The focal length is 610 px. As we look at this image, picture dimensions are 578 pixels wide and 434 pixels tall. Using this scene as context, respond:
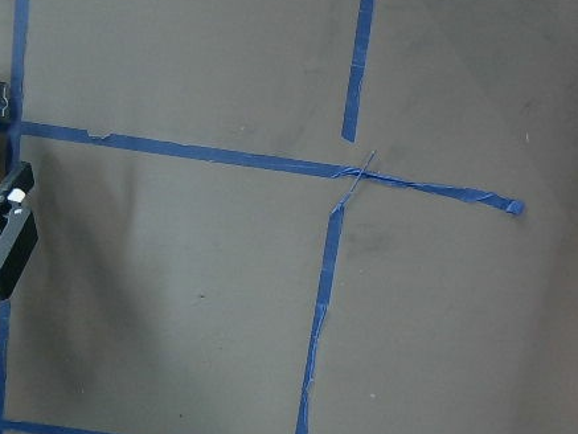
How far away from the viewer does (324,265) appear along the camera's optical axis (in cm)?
45.9

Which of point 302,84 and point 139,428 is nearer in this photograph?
point 302,84

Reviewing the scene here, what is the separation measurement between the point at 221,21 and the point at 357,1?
9.6cm

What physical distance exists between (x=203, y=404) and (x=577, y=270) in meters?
0.303

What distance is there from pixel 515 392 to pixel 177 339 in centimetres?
26.4

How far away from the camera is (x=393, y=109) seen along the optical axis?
0.440 metres

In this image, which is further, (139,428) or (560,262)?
(139,428)

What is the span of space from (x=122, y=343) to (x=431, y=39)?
1.059 ft

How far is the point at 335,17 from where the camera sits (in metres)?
0.432

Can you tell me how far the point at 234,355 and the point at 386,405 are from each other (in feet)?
0.410

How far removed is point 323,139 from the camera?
1.461 ft

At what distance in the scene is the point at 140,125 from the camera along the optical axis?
1.481 feet

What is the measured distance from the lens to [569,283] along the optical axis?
17.75 inches

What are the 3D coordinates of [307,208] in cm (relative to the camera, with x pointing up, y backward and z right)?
(0.6, -45.3, 1.4)

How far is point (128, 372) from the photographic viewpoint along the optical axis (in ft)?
1.576

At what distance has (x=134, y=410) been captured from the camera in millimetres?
485

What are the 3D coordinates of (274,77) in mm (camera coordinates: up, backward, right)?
(99, -441, -10)

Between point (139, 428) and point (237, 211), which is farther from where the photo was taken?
point (139, 428)

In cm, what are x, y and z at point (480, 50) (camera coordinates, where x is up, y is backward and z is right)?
(11.6, -43.0, 13.4)

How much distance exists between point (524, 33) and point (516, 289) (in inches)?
7.23

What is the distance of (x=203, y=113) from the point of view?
0.448m
